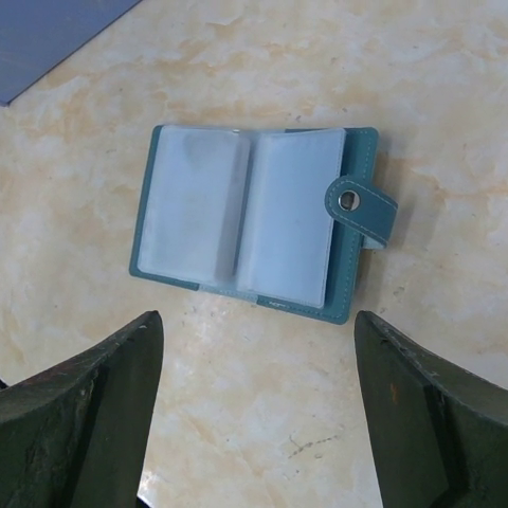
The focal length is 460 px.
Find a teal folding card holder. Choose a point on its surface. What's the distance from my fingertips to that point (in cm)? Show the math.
Where the fingertips would meet: pixel (258, 320), depth ≈ 14.9 cm
Teal folding card holder: pixel (262, 212), depth ≈ 26.5 cm
Ahead = object depth - fingertip depth = 26.5 - 14.9 = 11.6 cm
Right of the fingertips ≈ -0.1 cm
Down from the fingertips ≈ -4.6 cm
Total distance = sqrt(ahead^2 + right^2 + down^2) = sqrt(11.6^2 + (-0.1)^2 + (-4.6)^2) = 12.5 cm
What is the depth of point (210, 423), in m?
0.283
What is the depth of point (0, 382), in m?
0.362
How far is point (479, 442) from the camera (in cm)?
6.4
